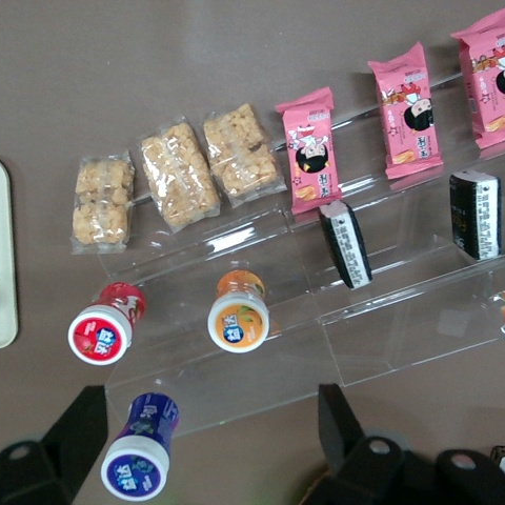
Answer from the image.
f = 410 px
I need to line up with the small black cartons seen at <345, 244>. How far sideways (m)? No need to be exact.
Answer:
Right 0.10m.
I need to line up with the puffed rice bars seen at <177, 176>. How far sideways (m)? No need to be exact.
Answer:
Left 0.06m.
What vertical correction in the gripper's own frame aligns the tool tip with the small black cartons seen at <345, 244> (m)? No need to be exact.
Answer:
Up 0.03m.
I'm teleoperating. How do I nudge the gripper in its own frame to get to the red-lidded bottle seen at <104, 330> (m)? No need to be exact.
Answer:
Left 0.12m, down 0.04m, forward 0.21m.
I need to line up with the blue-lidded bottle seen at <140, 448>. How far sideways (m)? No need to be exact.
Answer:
Left 0.07m.
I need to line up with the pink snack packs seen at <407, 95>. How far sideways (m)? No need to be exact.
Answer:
Right 0.17m.
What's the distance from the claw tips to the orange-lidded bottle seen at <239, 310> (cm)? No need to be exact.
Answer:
20cm.
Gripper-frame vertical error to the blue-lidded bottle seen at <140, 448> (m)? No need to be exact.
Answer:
Down 0.13m.
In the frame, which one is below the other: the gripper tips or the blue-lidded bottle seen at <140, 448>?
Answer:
The blue-lidded bottle seen at <140, 448>.
